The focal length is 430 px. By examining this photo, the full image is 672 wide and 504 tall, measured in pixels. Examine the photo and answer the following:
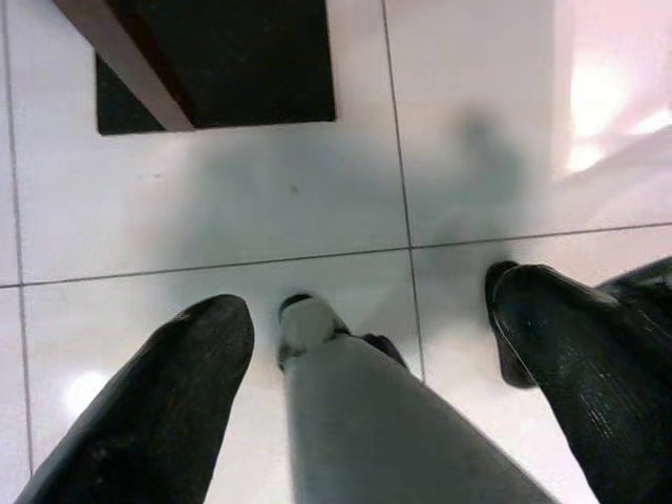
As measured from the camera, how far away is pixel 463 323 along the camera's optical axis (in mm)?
618

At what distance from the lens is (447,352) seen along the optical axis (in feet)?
2.010

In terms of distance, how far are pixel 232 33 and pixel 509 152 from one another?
1.407 ft

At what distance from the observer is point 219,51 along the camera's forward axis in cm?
55.9

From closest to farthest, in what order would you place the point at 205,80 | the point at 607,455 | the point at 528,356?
the point at 607,455
the point at 528,356
the point at 205,80

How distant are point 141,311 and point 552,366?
1.901 feet

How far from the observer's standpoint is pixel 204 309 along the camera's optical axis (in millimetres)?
90

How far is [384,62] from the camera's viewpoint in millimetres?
621

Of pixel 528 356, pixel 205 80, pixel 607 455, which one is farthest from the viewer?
pixel 205 80

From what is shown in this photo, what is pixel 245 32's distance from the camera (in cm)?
56.5

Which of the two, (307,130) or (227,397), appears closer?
(227,397)

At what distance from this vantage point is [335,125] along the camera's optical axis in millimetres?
608

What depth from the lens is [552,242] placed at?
2.101 ft

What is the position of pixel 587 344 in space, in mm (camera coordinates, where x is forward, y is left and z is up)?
(72, -41, -16)

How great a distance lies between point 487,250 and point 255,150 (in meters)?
0.365

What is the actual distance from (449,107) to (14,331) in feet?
2.215

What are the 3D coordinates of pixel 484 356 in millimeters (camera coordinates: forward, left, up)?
(616, -204, -153)

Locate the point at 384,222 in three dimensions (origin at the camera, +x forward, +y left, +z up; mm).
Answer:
(615, -59, 42)

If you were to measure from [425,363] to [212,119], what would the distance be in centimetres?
44.7

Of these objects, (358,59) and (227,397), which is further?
(358,59)

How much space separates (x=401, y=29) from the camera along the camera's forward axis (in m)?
0.626

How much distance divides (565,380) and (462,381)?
573mm
